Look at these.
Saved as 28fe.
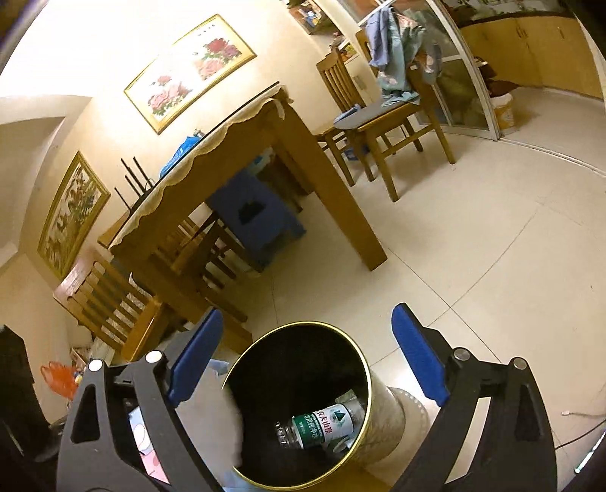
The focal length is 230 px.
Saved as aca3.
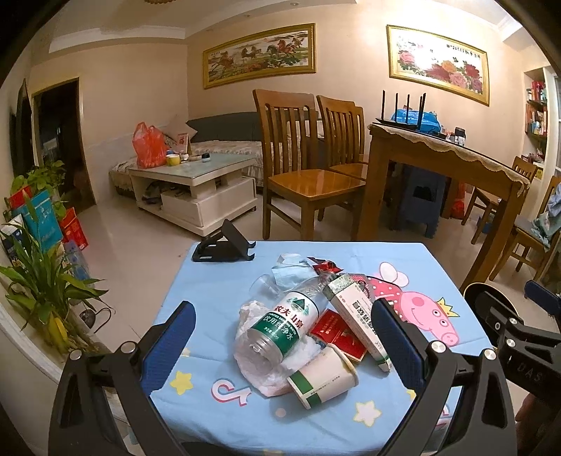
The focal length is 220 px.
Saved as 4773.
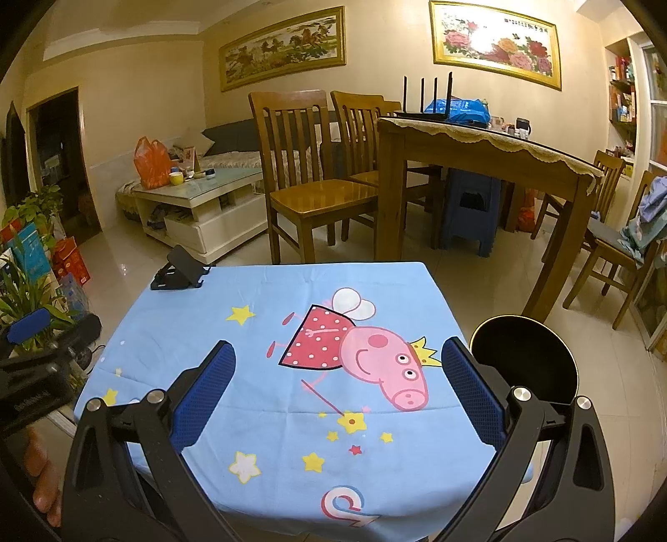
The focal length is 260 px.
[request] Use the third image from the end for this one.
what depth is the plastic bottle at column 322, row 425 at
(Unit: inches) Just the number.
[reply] 11.4
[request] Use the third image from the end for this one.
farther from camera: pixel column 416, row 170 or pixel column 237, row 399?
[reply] pixel column 416, row 170
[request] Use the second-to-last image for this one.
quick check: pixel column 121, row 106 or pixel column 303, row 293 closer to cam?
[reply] pixel column 303, row 293
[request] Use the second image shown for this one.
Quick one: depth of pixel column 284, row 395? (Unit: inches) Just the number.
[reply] 9.4
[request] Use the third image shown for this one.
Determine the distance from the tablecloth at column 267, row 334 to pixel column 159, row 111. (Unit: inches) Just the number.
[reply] 145.6
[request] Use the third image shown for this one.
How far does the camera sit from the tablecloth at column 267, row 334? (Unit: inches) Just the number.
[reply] 14.9
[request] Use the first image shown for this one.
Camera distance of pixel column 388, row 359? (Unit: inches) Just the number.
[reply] 24.2
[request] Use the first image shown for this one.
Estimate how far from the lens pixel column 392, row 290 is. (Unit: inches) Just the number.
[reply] 31.3
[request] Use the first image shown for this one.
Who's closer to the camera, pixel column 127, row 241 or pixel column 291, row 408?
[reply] pixel column 291, row 408
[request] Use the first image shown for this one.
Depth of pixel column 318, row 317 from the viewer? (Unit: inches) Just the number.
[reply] 36.4
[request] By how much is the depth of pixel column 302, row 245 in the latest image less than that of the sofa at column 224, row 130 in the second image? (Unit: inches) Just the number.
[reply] 67.7
